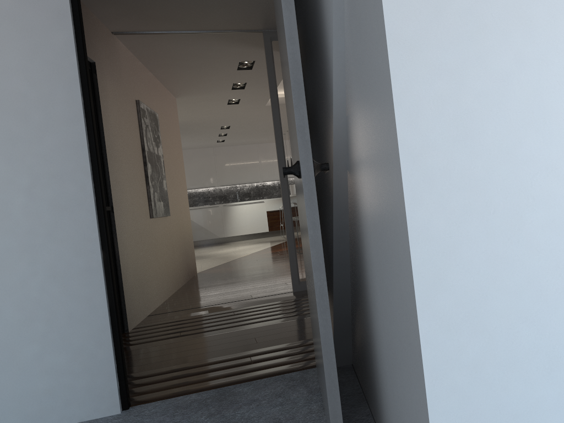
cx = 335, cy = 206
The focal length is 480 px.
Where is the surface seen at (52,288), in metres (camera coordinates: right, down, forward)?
(-1.23, 0.36, 2.11)

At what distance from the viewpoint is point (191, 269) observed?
21.4ft

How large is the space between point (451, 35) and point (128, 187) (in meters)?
3.77

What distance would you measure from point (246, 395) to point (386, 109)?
1.69 meters

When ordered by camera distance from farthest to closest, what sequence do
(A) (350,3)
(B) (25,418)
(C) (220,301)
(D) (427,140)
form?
(C) (220,301) → (B) (25,418) → (A) (350,3) → (D) (427,140)

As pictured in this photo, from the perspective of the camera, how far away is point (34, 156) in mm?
2099

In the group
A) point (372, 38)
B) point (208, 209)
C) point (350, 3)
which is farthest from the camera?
point (208, 209)

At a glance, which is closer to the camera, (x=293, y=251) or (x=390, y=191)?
(x=390, y=191)

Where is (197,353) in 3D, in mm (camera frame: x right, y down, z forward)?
(-849, 902, 2982)

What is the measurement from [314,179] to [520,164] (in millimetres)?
703

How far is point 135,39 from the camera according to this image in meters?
4.45

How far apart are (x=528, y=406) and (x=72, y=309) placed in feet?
6.32

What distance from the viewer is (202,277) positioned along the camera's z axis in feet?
21.0

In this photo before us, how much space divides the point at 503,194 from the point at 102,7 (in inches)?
148

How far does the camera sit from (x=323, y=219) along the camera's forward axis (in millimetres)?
2171

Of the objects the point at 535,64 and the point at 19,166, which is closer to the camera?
the point at 535,64

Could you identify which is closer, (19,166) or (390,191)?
(390,191)

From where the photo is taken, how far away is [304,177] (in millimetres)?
1532

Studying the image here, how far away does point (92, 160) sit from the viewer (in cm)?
219

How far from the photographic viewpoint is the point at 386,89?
1.00 m

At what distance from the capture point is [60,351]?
2119 mm

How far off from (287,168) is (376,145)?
487mm

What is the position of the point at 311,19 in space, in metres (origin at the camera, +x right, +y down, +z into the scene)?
(-0.09, -0.71, 1.85)
